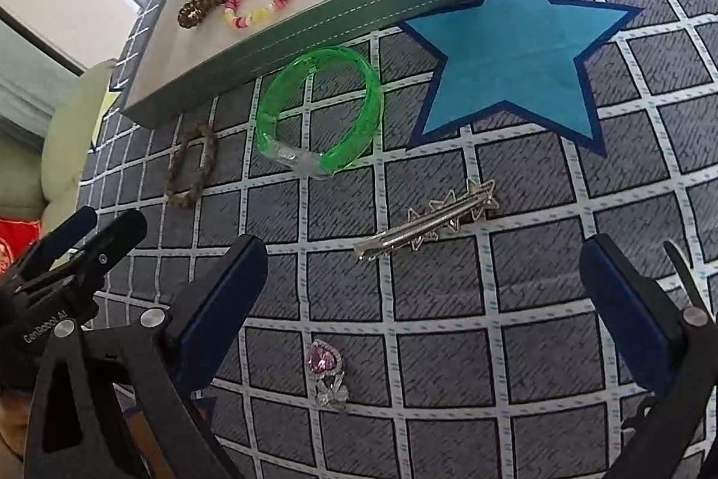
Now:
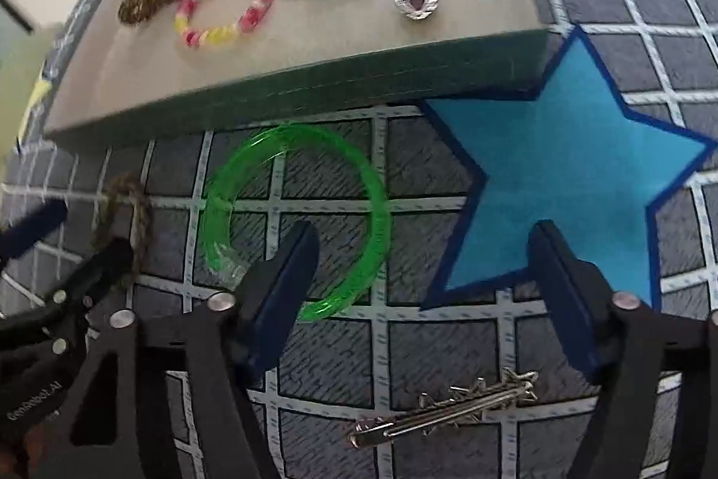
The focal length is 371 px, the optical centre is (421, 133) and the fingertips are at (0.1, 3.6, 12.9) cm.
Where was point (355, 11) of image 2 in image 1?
out of view
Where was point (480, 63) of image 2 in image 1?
out of view
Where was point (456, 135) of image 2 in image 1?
[425, 36]
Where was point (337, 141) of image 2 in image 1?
[345, 54]
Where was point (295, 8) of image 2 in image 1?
out of view
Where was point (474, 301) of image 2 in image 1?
[444, 138]
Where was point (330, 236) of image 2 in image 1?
[344, 115]
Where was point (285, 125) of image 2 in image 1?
[310, 53]
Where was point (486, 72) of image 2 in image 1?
out of view
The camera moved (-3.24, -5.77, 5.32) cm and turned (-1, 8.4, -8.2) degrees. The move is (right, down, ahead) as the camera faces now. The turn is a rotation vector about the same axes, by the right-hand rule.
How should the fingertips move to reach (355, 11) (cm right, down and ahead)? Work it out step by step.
Same point in image 1: out of view, so can't triangulate
Estimated depth ≈ 17.4 cm
Right of the camera ≈ -3.3 cm
Down from the camera ≈ -6.0 cm
From the fingertips = (right, down, depth) - fingertips = (-3.3, -6.0, 17.4) - (0.1, 3.6, 12.9) = (-3.4, -9.6, 4.5) cm
Is that point where the fingertips would close? no
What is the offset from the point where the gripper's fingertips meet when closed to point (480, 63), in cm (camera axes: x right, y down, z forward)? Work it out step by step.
Same point in image 1: out of view, so can't triangulate
Estimated depth ≈ 13.1 cm
Right of the camera = (x - centre x) · depth / focal length = (480 - 421) · 13.1 / 371 = 2.1 cm
Down from the camera = (y - centre y) · depth / focal length = (63 - 133) · 13.1 / 371 = -2.5 cm
From the fingertips = (right, down, depth) - fingertips = (2.1, -2.5, 13.1) - (0.1, 3.6, 12.9) = (2.0, -6.1, 0.2) cm
Is that point where the fingertips would close? no
